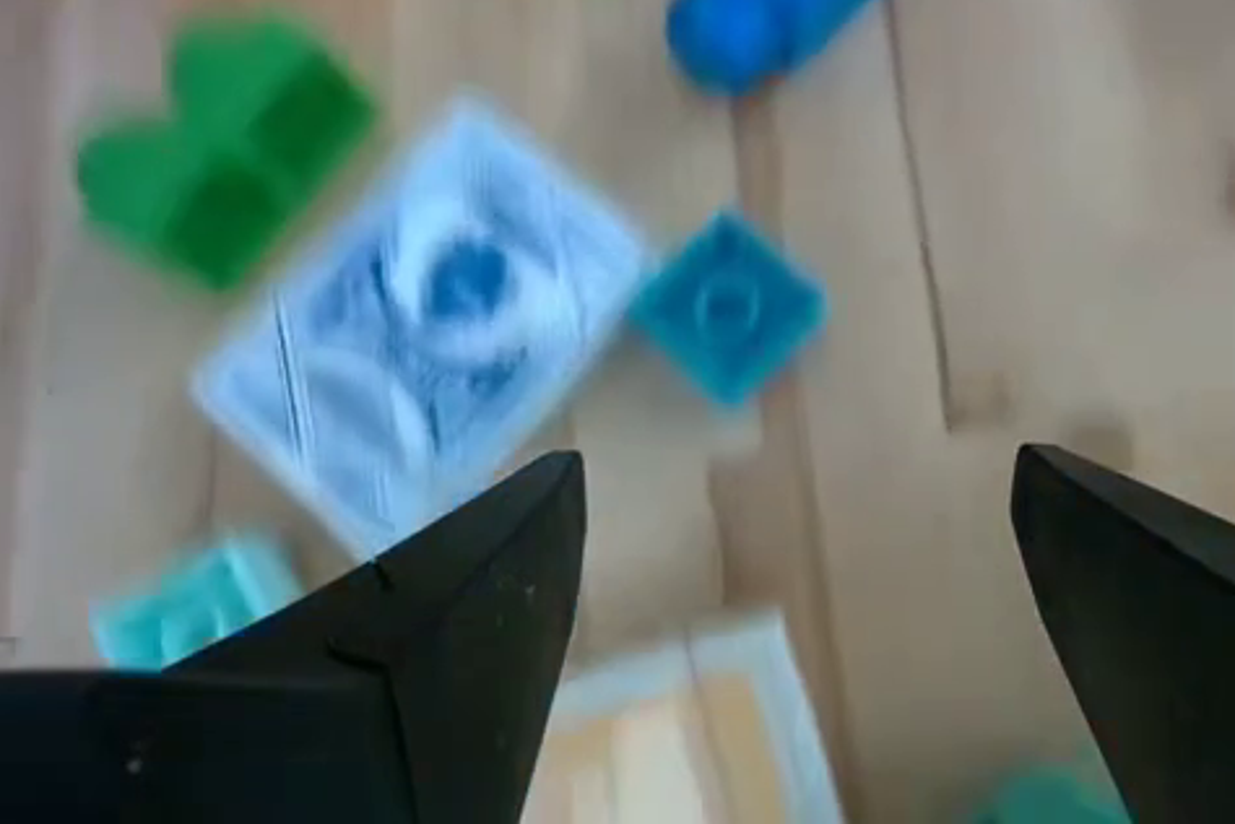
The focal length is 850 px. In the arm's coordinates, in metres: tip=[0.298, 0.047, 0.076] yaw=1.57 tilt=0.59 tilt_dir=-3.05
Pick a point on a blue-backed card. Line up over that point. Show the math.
Blue-backed card: at (419, 315)
Going straight down, the gripper lands at: (810, 516)
Offset right in the picture ~ -0.087 m
Offset up in the picture ~ 0.043 m
Picture right, in the arm's axes = (cos(yaw), sin(yaw)) = (cos(1.57), sin(1.57)) = (0.001, 1.000)
Picture up, in the arm's axes = (-sin(yaw), cos(yaw)) = (-1.000, 0.001)
Move = offset right * picture right + offset up * picture up = -0.087 * (0.001, 1.000) + 0.043 * (-1.000, 0.001) = (-0.043, -0.087) m
Goal = tip + move = (0.298, 0.047) + (-0.043, -0.087) = (0.255, -0.040) m
Distance to move = sqrt((-0.043)**2 + (-0.087)**2) = 0.097 m
Lined up to begin with (within 0.02 m)? 0.097 >= 0.02, so no
